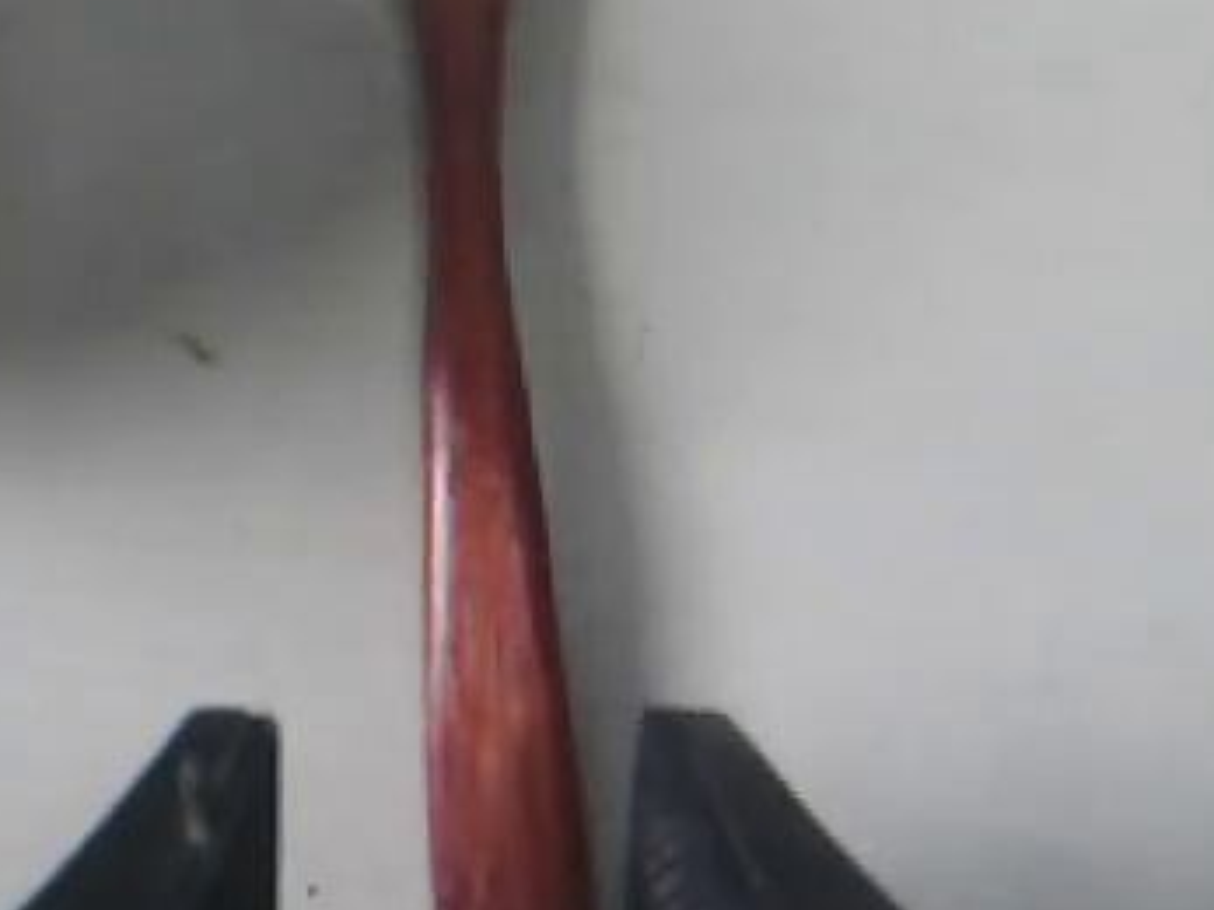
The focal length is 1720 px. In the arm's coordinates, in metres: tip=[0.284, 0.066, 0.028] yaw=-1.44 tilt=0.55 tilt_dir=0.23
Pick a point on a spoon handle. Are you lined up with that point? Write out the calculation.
Spoon handle: pixel (512, 862)
Spot straight below the gripper: (479, 803)
Offset right in the image ≈ 0.003 m
Offset up in the image ≈ -0.005 m
Image right, in the arm's axes = (cos(yaw), sin(yaw)) = (cos(-1.44), sin(-1.44)) = (0.130, -0.991)
Image up, in the arm's axes = (-sin(yaw), cos(yaw)) = (0.991, 0.130)
Move = offset right · image right + offset up · image up = 0.003 · (0.130, -0.991) + (-0.005) · (0.991, 0.130) = (-0.005, -0.004) m
New position = tip + move = (0.284, 0.066) + (-0.005, -0.004) = (0.279, 0.062) m
Length of the move = √((-0.005)² + (-0.004)²) = 0.006 m
Lined up (within 0.02 m)? 0.006 < 0.02, so yes
